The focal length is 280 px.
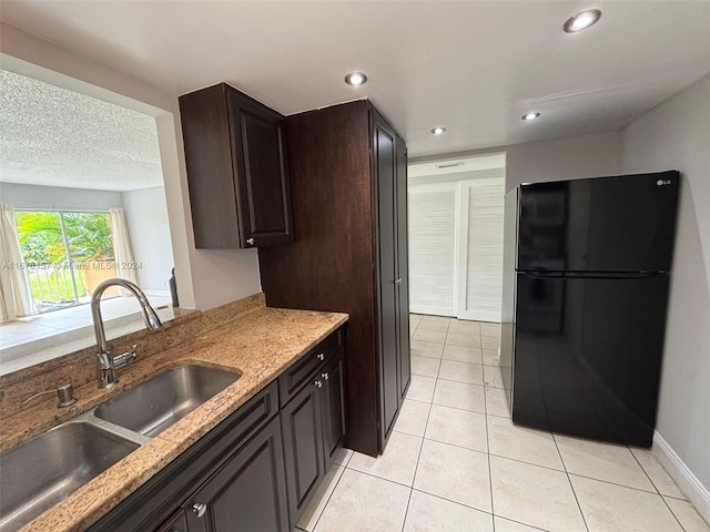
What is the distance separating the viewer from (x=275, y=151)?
167cm

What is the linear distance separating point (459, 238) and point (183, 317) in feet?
11.8

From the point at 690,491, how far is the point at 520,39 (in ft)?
7.78

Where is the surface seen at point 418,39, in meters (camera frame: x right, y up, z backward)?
(0.25, 0.88, -1.10)

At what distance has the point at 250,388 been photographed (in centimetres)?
103

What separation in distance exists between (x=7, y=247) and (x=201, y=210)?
149 inches

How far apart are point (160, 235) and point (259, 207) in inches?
165

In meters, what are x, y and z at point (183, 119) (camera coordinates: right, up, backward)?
(-0.90, 0.77, -1.49)

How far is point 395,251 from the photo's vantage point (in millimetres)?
2068

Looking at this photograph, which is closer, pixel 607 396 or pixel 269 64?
pixel 269 64

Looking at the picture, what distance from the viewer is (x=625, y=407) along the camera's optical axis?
1812mm

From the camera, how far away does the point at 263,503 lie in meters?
1.12

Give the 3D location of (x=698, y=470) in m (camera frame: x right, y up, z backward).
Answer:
(1.76, -1.05, -1.46)

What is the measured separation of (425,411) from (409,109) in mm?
2225

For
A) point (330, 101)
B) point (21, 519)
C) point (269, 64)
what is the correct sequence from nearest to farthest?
point (21, 519) < point (269, 64) < point (330, 101)

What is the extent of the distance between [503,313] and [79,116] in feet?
12.0

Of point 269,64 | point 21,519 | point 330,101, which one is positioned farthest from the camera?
point 330,101

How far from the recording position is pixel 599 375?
5.98ft

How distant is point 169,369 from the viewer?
1.28m

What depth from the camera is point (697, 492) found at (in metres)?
1.44

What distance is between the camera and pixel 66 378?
1.08 m

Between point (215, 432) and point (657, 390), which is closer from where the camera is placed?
point (215, 432)

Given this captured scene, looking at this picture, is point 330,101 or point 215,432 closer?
point 215,432
